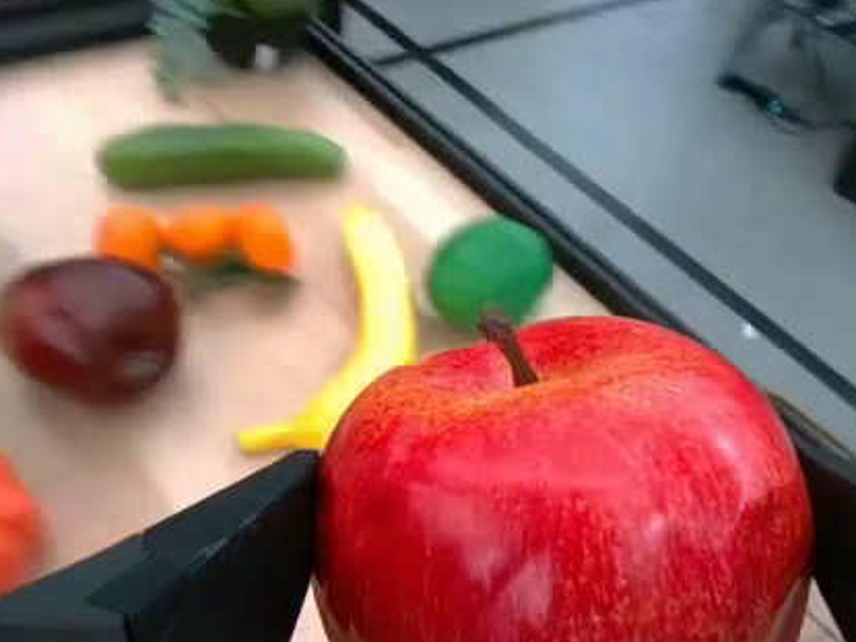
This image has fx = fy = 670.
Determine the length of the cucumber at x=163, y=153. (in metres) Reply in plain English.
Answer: Tip to tip, the cucumber at x=163, y=153 measures about 0.162 metres.
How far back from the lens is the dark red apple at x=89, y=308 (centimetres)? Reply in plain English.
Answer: The estimated depth of the dark red apple at x=89, y=308 from the camera is 31.4 centimetres.
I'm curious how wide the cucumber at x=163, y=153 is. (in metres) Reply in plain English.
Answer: The real width of the cucumber at x=163, y=153 is roughly 0.039 metres.
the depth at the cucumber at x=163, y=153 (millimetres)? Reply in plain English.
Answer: The cucumber at x=163, y=153 is at a depth of 444 millimetres.
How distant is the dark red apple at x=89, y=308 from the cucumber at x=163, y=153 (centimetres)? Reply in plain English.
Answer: The 3D distance between the cucumber at x=163, y=153 and the dark red apple at x=89, y=308 comes to 17.5 centimetres.
